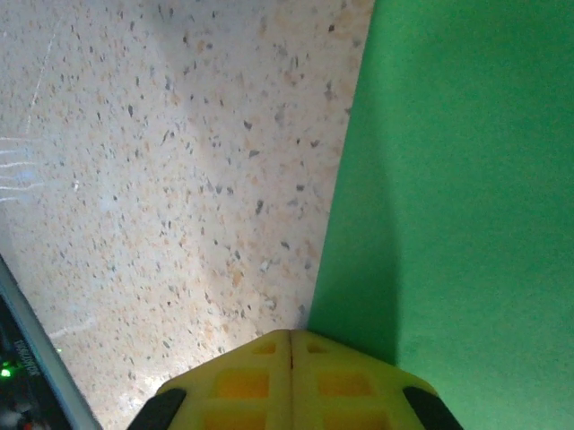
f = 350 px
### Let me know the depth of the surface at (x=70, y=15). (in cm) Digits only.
15.1

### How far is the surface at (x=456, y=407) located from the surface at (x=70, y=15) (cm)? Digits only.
19.7

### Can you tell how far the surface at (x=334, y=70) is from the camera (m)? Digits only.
0.075

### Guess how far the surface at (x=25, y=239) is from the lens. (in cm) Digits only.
25.7

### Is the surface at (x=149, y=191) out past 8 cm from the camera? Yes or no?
Yes.

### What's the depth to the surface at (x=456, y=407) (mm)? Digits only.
67

